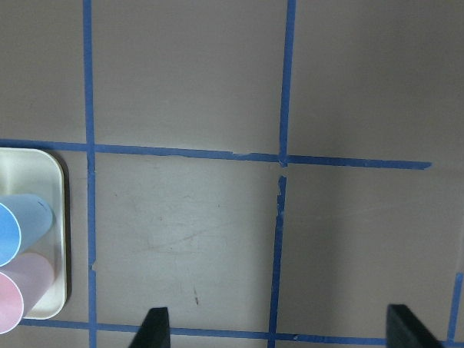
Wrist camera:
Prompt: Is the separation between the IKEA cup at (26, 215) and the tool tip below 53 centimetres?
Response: yes

